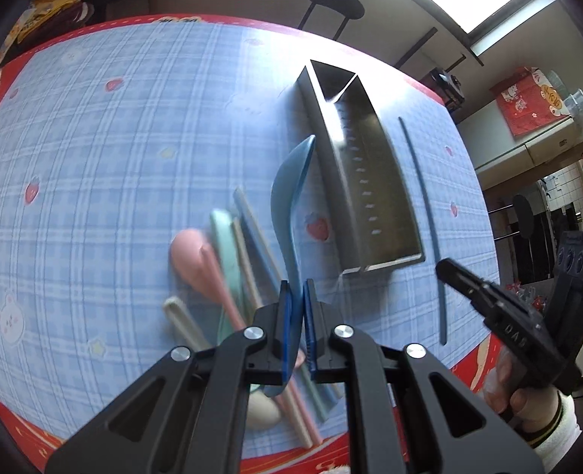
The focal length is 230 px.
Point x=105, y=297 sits 14.6 centimetres from the camera.
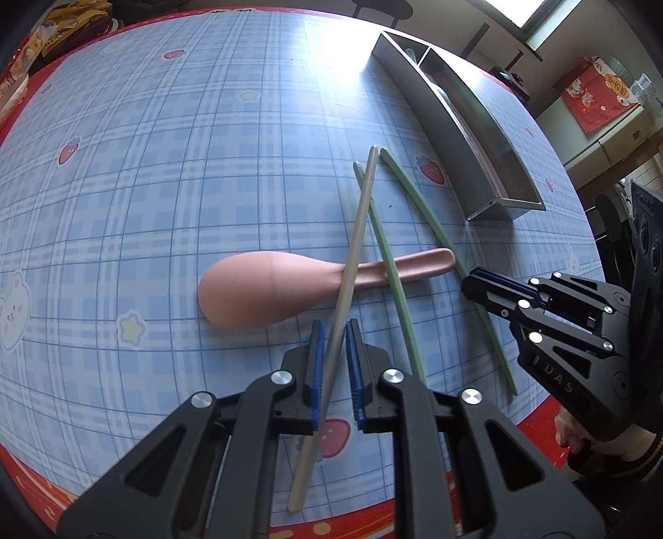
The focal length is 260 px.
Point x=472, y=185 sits 17.6 centimetres from the camera.
